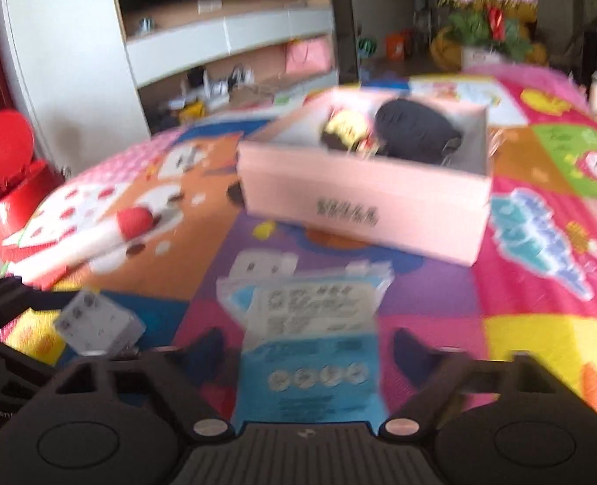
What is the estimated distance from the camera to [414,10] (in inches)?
164.04

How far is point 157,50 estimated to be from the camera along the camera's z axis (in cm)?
109.7

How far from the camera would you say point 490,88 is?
507 millimetres

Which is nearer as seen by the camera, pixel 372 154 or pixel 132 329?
pixel 132 329

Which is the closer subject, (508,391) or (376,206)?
(508,391)

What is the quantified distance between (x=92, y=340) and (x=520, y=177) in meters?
0.439

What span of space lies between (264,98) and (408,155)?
1.576m

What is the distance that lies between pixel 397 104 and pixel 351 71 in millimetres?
2526

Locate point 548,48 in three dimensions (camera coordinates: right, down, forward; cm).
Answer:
(295.7, -237.2, 247.8)

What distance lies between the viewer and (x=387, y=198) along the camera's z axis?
213mm

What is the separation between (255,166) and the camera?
257 mm

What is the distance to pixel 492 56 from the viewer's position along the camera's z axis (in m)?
0.888

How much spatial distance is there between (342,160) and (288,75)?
7.140ft

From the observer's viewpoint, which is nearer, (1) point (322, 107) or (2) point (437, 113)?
(2) point (437, 113)

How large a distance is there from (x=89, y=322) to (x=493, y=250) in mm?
303

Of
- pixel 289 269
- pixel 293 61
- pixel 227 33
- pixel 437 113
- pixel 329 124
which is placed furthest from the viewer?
pixel 293 61

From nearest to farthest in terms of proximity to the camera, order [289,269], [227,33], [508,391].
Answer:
[508,391]
[289,269]
[227,33]

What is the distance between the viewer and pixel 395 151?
0.305m

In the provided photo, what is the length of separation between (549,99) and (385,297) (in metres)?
0.602

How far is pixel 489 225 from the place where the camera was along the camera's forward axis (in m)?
0.239

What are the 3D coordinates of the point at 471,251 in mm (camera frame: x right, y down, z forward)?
(119, 5, 202)

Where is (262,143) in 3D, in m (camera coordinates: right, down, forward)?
(-0.032, -0.088, 0.279)

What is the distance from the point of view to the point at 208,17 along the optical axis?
4.533 ft
